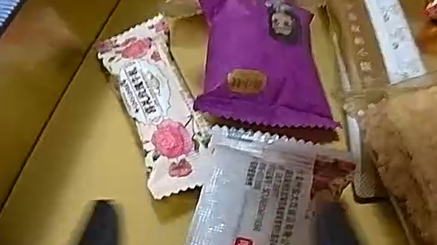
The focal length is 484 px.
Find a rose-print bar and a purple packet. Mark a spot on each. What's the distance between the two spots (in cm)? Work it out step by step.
Rose-print bar: at (155, 114), depth ≈ 17.1 cm
Purple packet: at (260, 55), depth ≈ 17.2 cm
Gap in the image plane ≈ 4.3 cm
Depth gap = 17.2 − 17.1 = 0.1 cm
Total distance = √(gap in the image plane² + depth gap²) = √(4.3² + 0.1²) = 4.3 cm
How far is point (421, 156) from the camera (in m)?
0.14
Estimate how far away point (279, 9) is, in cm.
18.2
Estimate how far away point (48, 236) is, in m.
0.15
